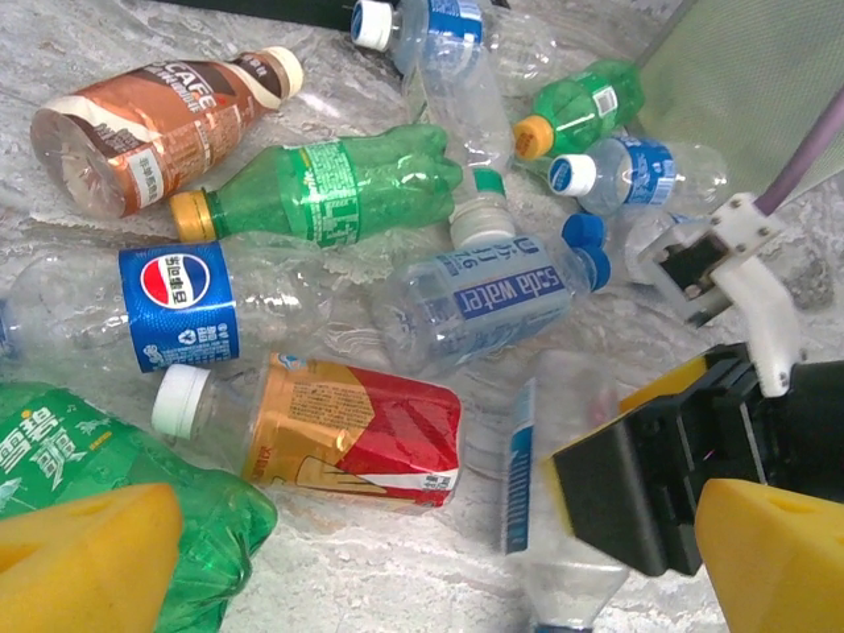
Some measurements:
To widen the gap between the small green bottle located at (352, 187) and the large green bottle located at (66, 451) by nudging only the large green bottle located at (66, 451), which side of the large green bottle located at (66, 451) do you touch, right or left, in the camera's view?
right
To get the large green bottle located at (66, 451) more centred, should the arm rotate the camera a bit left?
yes
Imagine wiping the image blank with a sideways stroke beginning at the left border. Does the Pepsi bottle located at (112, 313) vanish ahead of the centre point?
yes
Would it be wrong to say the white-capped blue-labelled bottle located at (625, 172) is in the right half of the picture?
no
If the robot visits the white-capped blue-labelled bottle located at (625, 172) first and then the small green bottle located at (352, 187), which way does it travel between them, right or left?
left
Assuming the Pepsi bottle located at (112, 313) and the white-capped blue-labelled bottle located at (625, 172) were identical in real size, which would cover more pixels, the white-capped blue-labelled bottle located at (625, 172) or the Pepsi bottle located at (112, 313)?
the Pepsi bottle
